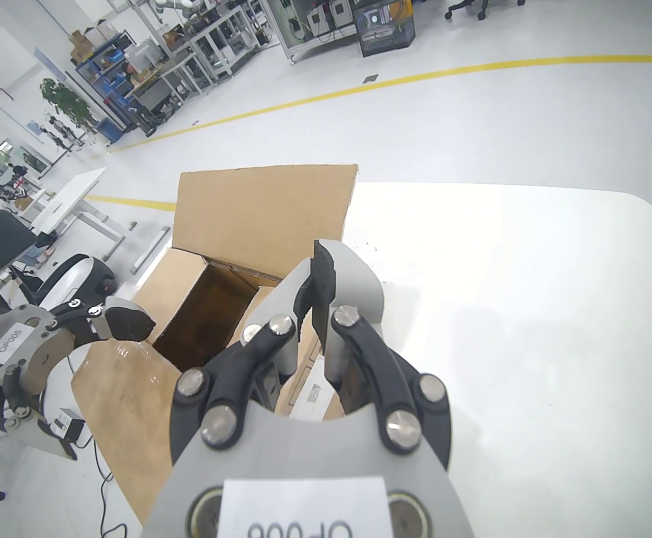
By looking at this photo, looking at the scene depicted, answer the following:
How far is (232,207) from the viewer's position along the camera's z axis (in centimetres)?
29.6

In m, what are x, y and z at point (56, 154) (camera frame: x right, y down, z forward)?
(-5.189, -2.114, 4.490)

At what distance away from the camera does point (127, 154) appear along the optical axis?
402.2 centimetres

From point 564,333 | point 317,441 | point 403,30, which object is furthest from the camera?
point 403,30

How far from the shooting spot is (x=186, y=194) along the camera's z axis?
0.358m

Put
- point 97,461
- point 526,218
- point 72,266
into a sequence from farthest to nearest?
point 72,266, point 97,461, point 526,218

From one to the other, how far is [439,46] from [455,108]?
104.0 centimetres

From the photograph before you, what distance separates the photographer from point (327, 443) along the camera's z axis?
54 mm

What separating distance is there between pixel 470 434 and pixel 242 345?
29.6 centimetres

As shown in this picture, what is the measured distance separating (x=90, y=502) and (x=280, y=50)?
17.284ft

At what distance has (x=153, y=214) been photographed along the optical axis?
2232 mm

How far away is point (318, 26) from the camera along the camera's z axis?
8.876 ft

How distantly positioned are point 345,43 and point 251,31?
2187 mm

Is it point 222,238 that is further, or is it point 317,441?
point 222,238

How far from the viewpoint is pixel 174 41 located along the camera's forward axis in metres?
3.903

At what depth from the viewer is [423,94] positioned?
1663mm

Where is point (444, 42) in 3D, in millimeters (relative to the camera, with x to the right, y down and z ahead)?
(1136, -1903, 1966)

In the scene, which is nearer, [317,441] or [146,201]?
[317,441]

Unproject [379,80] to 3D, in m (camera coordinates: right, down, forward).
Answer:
(0.542, -1.533, 2.010)

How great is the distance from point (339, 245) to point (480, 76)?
219.2 centimetres

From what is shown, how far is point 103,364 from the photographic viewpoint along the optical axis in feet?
0.971

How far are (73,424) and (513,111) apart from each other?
301.8 centimetres

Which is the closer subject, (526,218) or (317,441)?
(317,441)
